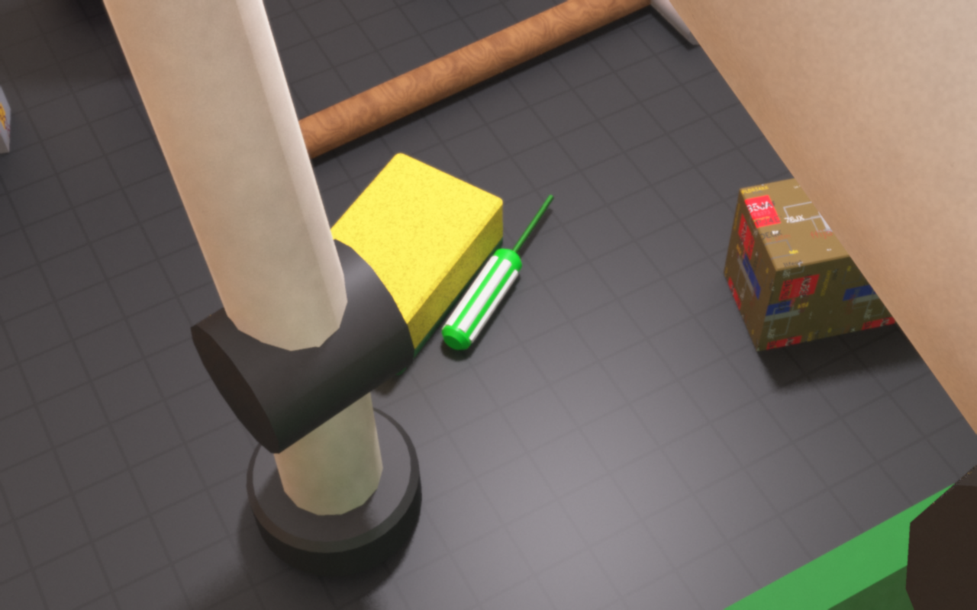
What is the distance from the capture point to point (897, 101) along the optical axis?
16.5 centimetres

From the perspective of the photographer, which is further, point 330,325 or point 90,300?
point 90,300

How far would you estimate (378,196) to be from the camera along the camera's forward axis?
0.800 metres

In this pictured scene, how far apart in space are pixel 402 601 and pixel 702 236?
0.290 m

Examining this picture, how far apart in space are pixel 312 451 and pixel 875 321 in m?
0.339

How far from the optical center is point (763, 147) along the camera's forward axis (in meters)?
0.870

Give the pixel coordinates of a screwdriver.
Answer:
(487, 291)

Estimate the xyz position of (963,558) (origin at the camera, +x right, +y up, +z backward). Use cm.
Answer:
(6.0, -3.2, -17.4)

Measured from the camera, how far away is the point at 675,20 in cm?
91.8

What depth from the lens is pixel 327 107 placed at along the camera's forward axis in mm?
898

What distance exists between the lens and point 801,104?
0.571 ft

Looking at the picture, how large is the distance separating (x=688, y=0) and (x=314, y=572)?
55.4cm

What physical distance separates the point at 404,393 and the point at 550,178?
0.179 meters

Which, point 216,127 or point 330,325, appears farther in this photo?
point 330,325

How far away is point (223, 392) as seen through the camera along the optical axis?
2.032 feet

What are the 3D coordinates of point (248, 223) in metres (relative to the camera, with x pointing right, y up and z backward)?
(-0.091, 0.031, -0.522)

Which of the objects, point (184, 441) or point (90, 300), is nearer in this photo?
point (184, 441)

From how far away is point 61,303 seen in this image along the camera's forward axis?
0.809 metres
